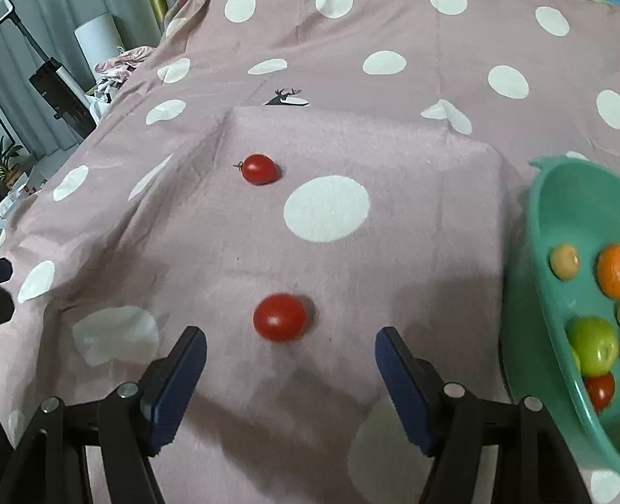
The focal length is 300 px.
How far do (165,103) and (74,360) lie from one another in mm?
426

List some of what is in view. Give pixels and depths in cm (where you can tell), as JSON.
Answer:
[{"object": "upright vacuum", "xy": [49, 72]}, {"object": "pink cloth", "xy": [207, 249], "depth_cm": 22.2}]

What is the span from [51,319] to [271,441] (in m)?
0.187

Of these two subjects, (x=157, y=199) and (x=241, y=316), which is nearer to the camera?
(x=241, y=316)

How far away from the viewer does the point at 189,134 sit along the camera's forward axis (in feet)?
0.982

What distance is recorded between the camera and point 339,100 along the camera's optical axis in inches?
13.15

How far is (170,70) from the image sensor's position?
460 millimetres

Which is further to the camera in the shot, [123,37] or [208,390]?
[123,37]

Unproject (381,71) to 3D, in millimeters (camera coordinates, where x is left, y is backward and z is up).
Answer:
(-110, -372, 269)

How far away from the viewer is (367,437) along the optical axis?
0.407ft

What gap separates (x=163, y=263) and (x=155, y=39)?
3.916 ft

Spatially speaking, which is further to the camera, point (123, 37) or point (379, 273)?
point (123, 37)

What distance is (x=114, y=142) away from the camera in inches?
14.13

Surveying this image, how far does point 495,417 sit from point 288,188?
227 millimetres

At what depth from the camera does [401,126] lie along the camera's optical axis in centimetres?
24.2

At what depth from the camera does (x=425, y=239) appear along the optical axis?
0.187 meters

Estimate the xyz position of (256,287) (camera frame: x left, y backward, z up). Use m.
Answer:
(0.036, -0.197, -0.024)

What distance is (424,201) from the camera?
21.1 cm
